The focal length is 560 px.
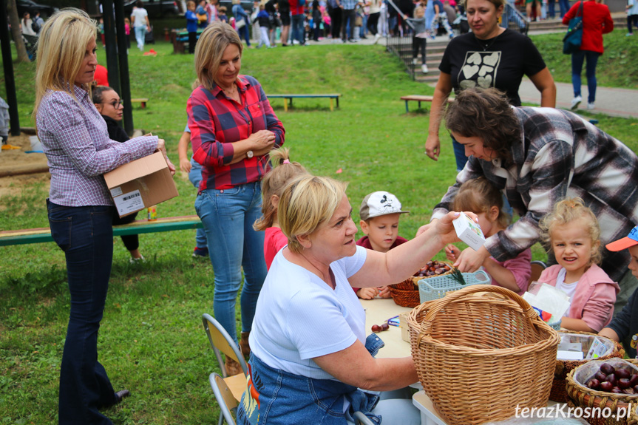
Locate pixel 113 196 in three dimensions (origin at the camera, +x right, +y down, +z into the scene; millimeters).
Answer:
(-1100, -83, 3008)

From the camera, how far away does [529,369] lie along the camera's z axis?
5.87 feet

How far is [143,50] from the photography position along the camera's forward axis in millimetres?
25078

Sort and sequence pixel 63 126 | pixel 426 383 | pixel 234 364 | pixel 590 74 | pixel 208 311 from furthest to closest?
1. pixel 590 74
2. pixel 208 311
3. pixel 234 364
4. pixel 63 126
5. pixel 426 383

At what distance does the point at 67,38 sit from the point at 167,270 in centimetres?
324

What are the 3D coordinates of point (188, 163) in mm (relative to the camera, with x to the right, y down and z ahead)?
(-1172, -437, 5035)

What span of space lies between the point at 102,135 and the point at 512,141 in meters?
2.17

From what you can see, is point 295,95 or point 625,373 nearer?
point 625,373

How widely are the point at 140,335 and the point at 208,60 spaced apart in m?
2.26

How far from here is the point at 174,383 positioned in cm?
378

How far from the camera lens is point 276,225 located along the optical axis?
3.25 metres

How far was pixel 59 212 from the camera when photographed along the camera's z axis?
9.53ft

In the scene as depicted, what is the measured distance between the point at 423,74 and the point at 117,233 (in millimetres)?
13902

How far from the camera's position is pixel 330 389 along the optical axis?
201 cm

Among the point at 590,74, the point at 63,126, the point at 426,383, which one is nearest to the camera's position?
the point at 426,383

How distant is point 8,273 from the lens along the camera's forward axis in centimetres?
551

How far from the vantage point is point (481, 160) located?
3.31m

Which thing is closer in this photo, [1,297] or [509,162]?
[509,162]

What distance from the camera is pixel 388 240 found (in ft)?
12.6

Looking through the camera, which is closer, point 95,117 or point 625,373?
point 625,373

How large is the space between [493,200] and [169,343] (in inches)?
102

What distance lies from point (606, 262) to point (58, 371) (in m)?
3.63

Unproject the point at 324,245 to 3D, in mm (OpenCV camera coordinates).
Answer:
(19, 123, 2076)
